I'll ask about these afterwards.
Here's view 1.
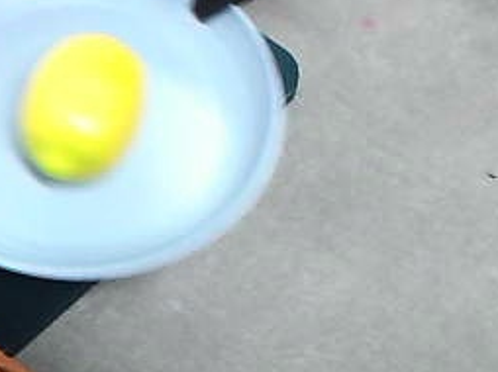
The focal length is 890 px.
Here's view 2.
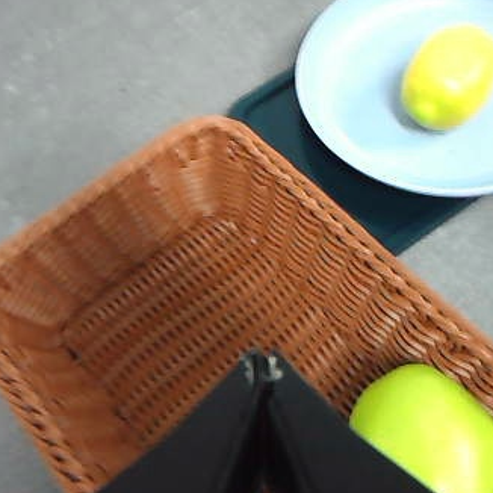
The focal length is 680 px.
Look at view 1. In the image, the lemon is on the left.
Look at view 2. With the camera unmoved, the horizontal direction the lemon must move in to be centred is left.
